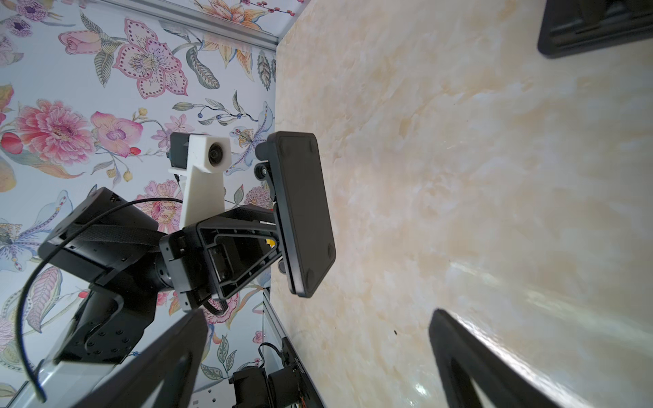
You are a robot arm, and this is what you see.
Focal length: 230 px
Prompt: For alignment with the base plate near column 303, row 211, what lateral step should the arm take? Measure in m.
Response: Left: 0.012 m

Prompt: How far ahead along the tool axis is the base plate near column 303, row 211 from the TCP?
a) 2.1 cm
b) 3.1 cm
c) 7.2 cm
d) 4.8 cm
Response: c)

